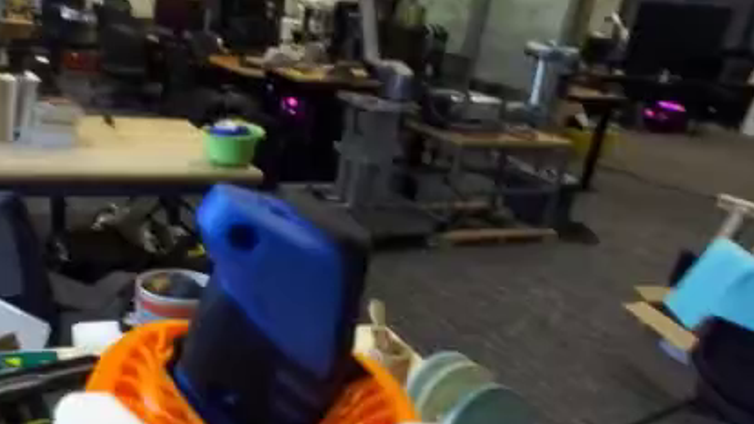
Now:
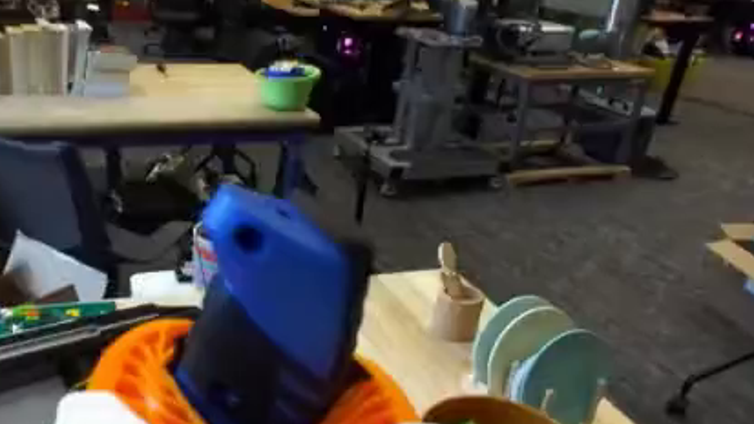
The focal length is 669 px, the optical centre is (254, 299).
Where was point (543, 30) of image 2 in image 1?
[472, 100]
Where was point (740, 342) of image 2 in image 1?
[657, 399]
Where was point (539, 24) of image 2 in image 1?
[469, 95]
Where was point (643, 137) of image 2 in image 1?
[566, 203]
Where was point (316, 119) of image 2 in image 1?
[260, 175]
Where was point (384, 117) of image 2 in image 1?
[326, 176]
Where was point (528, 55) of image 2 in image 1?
[460, 123]
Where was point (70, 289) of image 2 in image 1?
[12, 337]
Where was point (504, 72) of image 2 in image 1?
[438, 137]
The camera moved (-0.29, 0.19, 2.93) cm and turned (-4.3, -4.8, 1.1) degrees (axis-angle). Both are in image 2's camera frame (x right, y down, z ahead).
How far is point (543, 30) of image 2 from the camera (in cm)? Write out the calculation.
In image 1: (472, 100)
Lens distortion: small
With the camera's turn undone = (472, 100) rotated by (4.3, 4.8, -1.1) degrees = (538, 32)
Shift in x = 538 − 543 = -5 px, too small to triangulate
Depth by eye ≈ 415.2 cm
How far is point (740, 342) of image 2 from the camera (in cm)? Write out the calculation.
In image 1: (657, 399)
Lens distortion: small
With the camera's turn undone = (657, 399) rotated by (4.3, 4.8, -1.1) degrees = (735, 344)
Shift in x = 735 − 740 = -5 px, too small to triangulate
Depth by eye ≈ 273.0 cm
